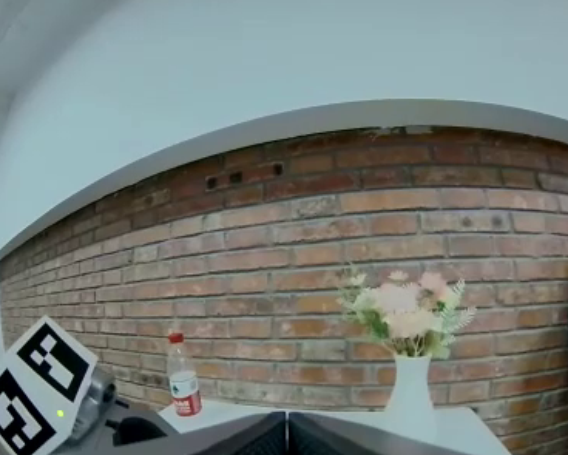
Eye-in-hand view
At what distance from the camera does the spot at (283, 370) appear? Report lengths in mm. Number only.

483

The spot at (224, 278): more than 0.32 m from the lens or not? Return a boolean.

True

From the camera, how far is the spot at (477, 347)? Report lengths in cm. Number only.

37.7

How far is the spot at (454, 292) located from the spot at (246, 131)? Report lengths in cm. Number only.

51.4

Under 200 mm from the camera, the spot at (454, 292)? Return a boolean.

False

